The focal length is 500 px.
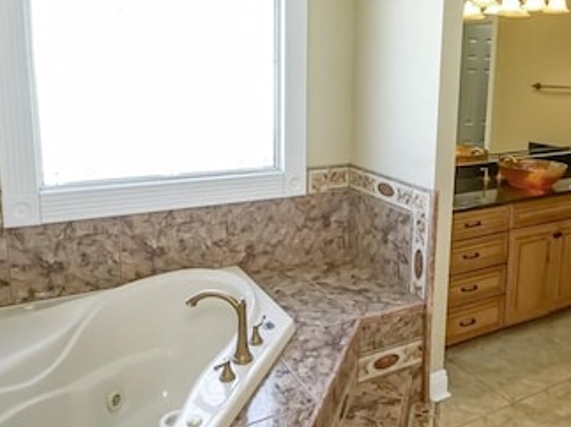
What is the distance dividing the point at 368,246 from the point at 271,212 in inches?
21.5

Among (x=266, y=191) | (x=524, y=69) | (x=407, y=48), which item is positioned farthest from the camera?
(x=524, y=69)

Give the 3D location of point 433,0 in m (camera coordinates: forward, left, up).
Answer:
(1.94, -0.63, 0.89)

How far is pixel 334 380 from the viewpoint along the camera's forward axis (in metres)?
1.83

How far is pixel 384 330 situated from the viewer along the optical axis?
2.24 m

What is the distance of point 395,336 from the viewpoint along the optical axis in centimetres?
227

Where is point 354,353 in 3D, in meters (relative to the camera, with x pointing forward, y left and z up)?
(2.13, -0.30, -0.57)

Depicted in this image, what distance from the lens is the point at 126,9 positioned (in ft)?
7.15

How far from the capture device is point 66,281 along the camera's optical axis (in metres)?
2.35

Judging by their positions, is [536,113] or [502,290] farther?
[536,113]

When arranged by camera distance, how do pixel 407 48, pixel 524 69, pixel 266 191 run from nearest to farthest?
pixel 407 48, pixel 266 191, pixel 524 69

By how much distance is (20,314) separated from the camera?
2183 mm

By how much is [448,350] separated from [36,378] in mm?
1950

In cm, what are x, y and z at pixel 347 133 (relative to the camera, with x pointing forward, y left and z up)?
(268, -35, 45)

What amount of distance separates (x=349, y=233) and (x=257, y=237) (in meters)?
0.53

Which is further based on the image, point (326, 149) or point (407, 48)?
point (326, 149)

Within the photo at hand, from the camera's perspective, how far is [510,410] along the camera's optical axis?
7.55 feet

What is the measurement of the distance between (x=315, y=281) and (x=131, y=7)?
1546mm

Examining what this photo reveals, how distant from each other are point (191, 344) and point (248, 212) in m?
0.67

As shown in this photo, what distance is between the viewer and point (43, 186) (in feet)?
7.28

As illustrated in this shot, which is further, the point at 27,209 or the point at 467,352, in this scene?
the point at 467,352

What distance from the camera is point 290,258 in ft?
8.93

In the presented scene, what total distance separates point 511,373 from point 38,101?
2.56m
